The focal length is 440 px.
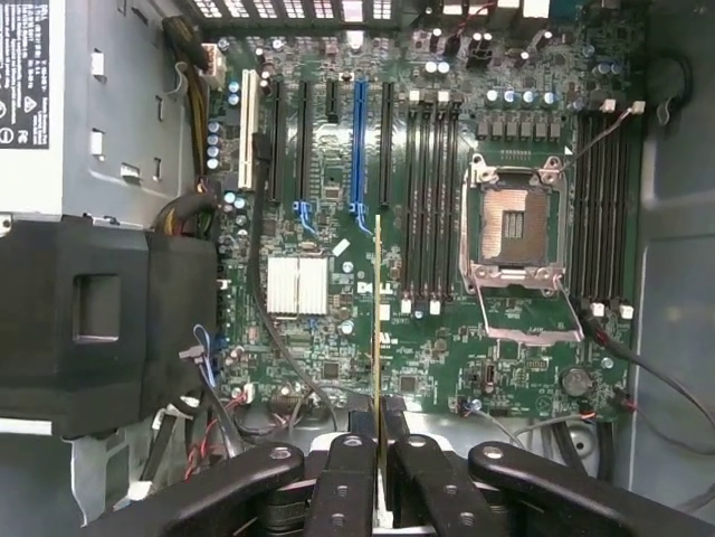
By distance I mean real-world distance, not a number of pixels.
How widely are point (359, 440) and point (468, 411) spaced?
0.229m

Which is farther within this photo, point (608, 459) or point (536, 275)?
point (608, 459)

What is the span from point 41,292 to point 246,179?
161 millimetres

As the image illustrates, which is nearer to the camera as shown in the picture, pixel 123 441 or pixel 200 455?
pixel 123 441

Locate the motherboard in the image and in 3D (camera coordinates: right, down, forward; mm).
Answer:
(447, 358), at (69, 64, 332)

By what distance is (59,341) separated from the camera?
0.641 feet

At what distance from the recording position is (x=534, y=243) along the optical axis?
324 mm

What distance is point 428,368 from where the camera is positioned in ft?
1.093

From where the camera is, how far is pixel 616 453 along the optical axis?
0.339 metres

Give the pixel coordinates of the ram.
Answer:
(380, 314)

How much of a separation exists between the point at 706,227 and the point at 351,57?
26.1 centimetres

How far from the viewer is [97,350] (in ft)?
0.676

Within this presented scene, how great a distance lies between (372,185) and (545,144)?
5.18 inches

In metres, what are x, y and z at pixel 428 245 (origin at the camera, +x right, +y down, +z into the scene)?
(0.054, -0.021, 0.327)

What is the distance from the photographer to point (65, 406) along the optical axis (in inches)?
7.96

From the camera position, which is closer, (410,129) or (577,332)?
(577,332)

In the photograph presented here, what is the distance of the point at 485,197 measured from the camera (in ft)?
1.067

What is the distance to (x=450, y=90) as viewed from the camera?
327 millimetres

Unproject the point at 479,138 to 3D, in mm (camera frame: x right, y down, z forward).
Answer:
(91, -100, 324)
